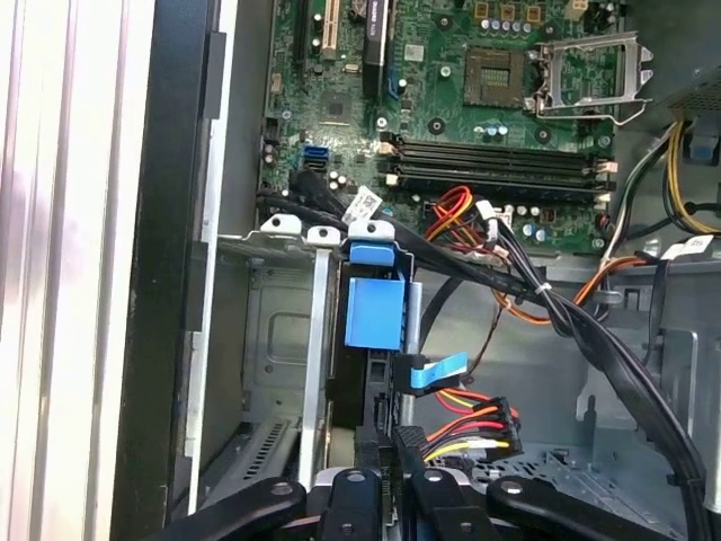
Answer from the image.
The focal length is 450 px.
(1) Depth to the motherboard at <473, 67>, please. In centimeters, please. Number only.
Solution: 31.3
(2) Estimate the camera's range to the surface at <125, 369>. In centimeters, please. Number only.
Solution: 15.3
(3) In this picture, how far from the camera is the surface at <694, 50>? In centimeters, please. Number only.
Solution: 25.2
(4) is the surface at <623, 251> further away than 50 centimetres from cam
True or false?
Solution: False.
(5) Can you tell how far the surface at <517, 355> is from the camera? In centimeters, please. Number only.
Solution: 32.8
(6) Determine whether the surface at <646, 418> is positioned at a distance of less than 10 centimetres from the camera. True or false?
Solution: False.
